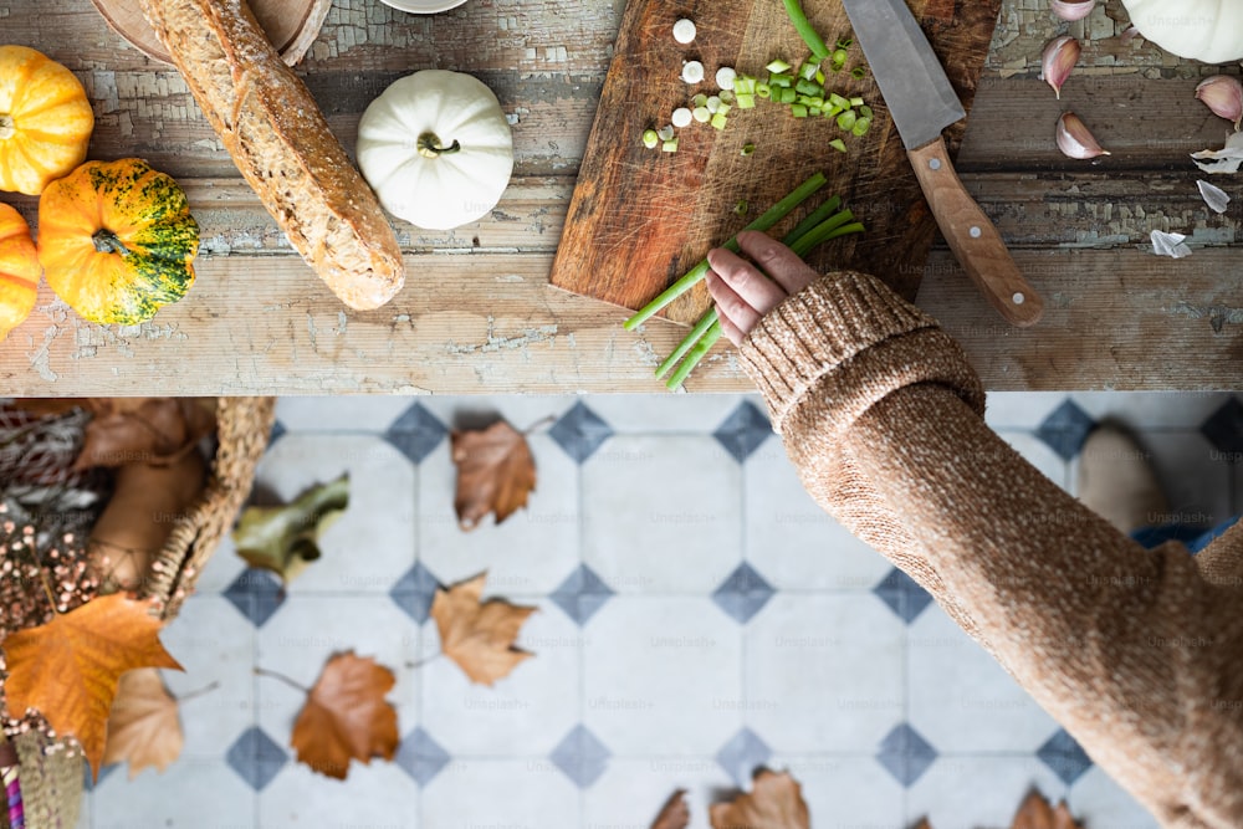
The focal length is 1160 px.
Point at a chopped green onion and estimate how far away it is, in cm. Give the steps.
Location: (730, 245)
Opposite edges: (625, 327), (822, 175)
Apparent span = √((822 - 625)² + (327 - 175)²) = 249 px
True span ≈ 15.2 cm
Depth = focal length × true span / apparent span = 1160 × 15.2 / 249 = 70.8 cm
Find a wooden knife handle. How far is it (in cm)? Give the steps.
Location: (975, 238)
Opposite edges: (917, 148), (1029, 325)
Apparent span = √((1029 - 917)² + (325 - 148)²) = 209 px
True span ≈ 12.8 cm
Depth = focal length × true span / apparent span = 1160 × 12.8 / 209 = 71.0 cm
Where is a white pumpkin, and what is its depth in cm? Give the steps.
Location: (436, 149)
Opposite edges: (404, 77), (469, 223)
Apparent span = √((469 - 404)² + (223 - 77)²) = 160 px
True span ≈ 9.4 cm
Depth = focal length × true span / apparent span = 1160 × 9.4 / 160 = 68.2 cm
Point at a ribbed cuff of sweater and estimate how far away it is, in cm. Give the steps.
Location: (849, 341)
Opposite edges: (742, 346), (961, 351)
Apparent span = √((961 - 742)² + (351 - 346)²) = 219 px
True span ≈ 12.5 cm
Depth = focal length × true span / apparent span = 1160 × 12.5 / 219 = 66.2 cm
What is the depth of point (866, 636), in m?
0.96
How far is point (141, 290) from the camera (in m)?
0.69
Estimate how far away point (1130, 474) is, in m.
0.93
